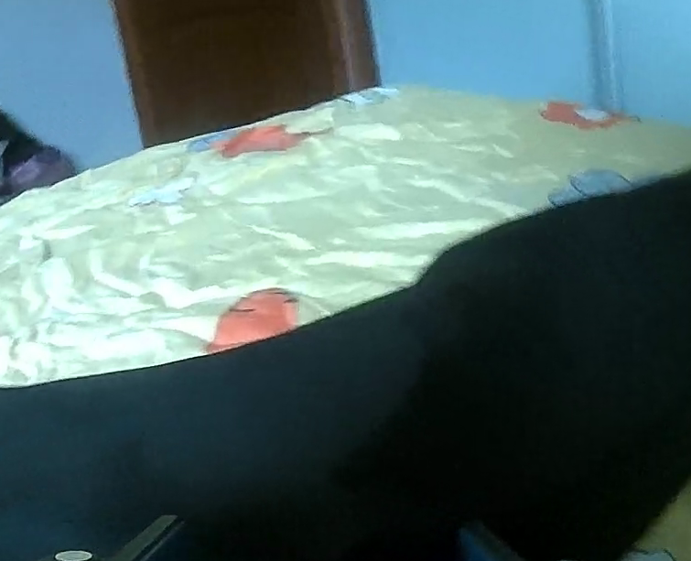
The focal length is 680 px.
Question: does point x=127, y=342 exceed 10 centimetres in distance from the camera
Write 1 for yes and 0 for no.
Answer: 1

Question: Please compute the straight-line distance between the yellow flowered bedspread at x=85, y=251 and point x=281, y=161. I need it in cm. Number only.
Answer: 19.4

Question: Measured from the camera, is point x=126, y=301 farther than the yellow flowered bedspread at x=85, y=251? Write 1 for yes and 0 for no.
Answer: 0

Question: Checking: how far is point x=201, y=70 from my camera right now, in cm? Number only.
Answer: 250.4

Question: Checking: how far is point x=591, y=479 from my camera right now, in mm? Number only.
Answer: 191

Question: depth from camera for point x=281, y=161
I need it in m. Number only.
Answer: 0.597

